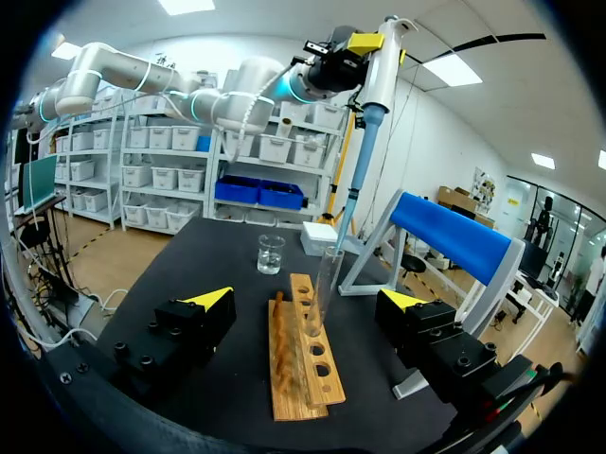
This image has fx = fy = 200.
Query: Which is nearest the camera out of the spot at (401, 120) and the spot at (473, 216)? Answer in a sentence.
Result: Between the spot at (401, 120) and the spot at (473, 216), the one that comes first in depth is the spot at (473, 216).
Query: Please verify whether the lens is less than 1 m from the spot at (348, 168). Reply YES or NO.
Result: NO
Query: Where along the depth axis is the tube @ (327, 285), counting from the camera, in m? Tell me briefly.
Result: The tube @ (327, 285) is at a depth of 0.20 m.
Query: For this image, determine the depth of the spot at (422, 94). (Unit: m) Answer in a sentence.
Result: Along the camera's viewing axis, the spot at (422, 94) is 2.28 m out.
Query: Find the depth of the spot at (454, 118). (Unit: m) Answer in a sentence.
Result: From the lens, the spot at (454, 118) is about 2.50 m away.
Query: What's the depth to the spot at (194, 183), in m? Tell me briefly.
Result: The depth of the spot at (194, 183) is 1.76 m.
